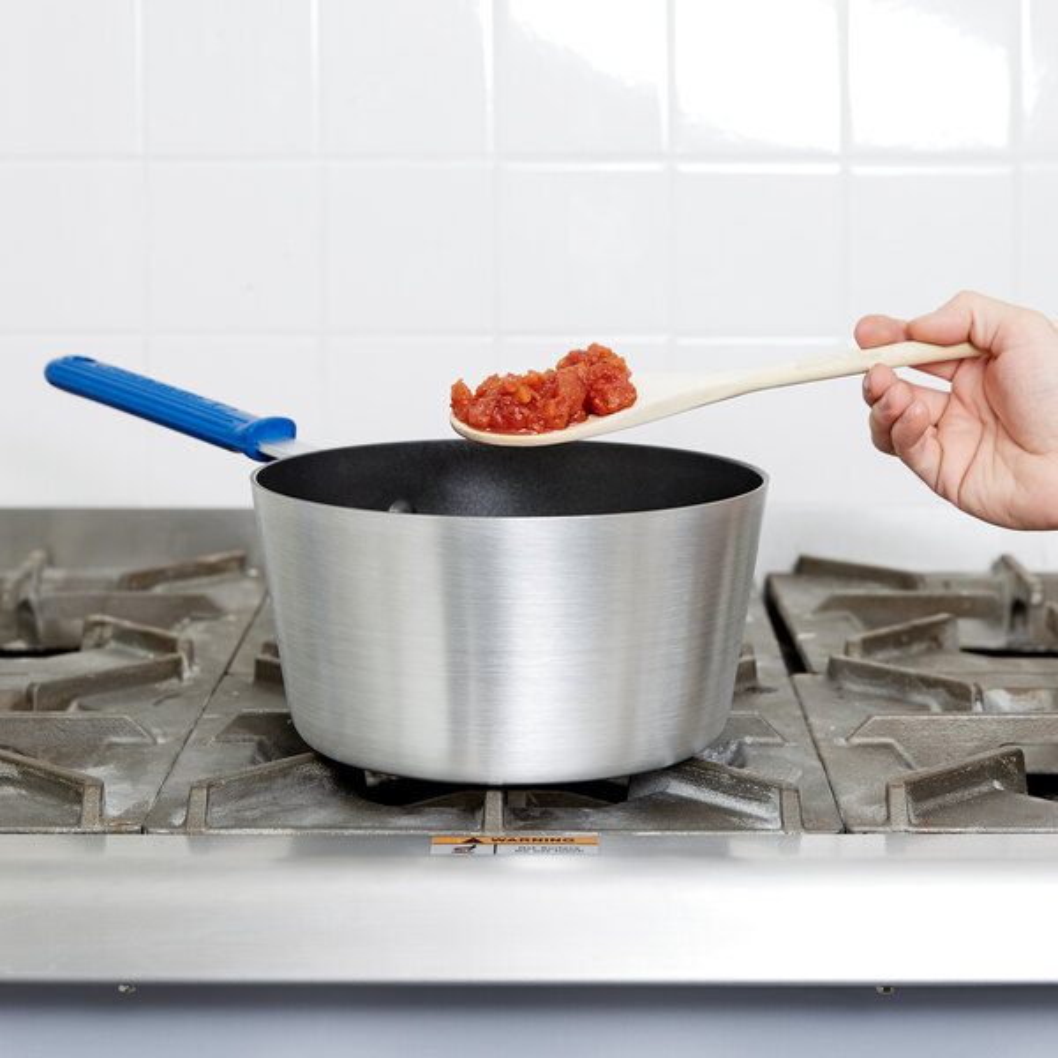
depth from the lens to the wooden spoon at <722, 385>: 103.0 cm
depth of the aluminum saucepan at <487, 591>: 88.4 cm
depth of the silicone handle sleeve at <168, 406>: 109.7 cm
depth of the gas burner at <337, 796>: 97.6 cm
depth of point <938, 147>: 135.0 cm
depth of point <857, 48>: 134.1 cm
